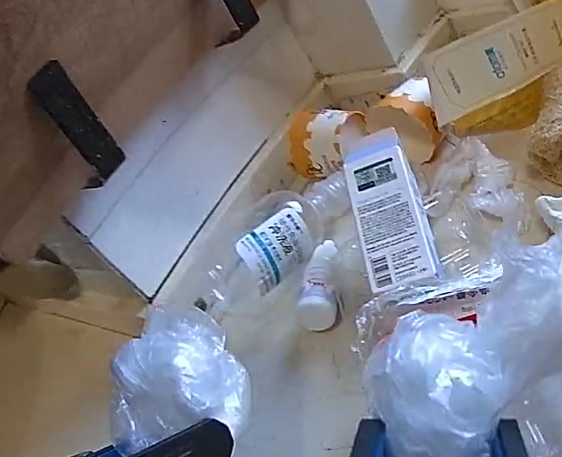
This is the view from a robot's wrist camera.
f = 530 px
Question: i need the depth for the spot @ (280, 446)
Use inches. No need to be exact. Answer in a sentence.
Answer: I'd estimate 11 inches.

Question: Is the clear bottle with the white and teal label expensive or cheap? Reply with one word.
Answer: Unknown

Question: Say the depth of point (203, 119). Use inches. No need to be exact. Tell me briefly.
Answer: Around 16 inches.

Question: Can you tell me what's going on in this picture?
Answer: A cluttered pale surface is strewn with crumpled clear plastic, bottles, a white box with printed text and orange-and-white paper pieces, with parts of a gripper at the bottom edge.

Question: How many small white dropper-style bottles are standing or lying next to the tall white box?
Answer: There is one small white bottle beside the box.

